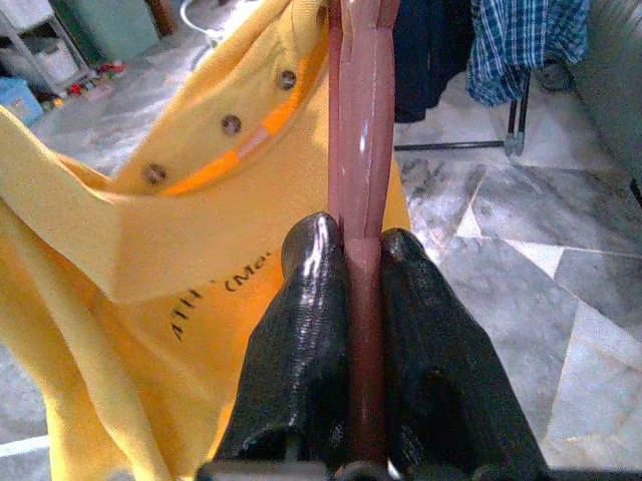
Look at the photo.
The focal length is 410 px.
### Point (37, 454) — depth? Answer in a sentence.
The z-distance from the camera to point (37, 454) is 33.4 inches.

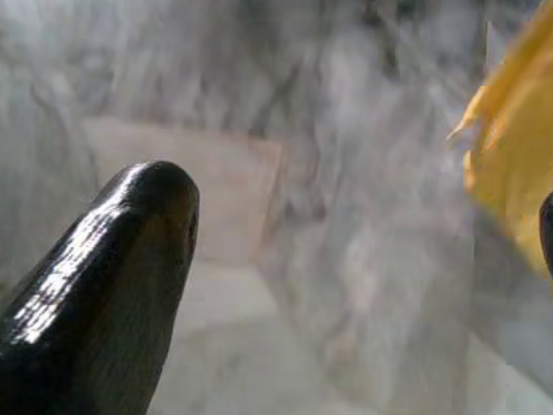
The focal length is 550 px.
### Point (340, 320) — depth? Answer in a sentence.
The z-distance from the camera to point (340, 320) is 28.3 inches.

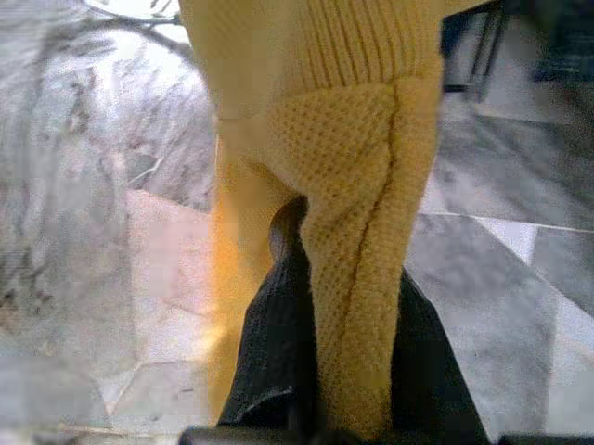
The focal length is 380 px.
### Point (107, 335) — depth? Answer in a sentence.
The z-distance from the camera to point (107, 335) is 27.5 inches.

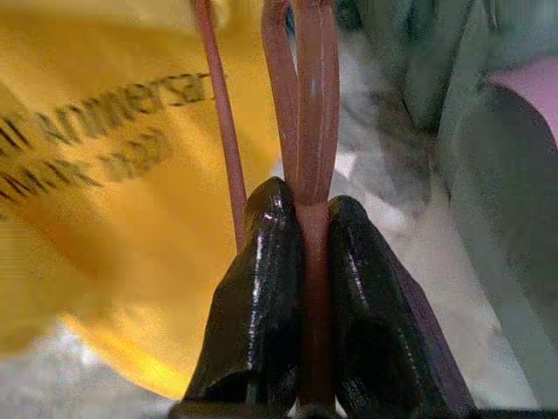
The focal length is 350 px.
### Point (403, 175) — depth? Answer in a sentence.
The z-distance from the camera to point (403, 175) is 39.9 inches.

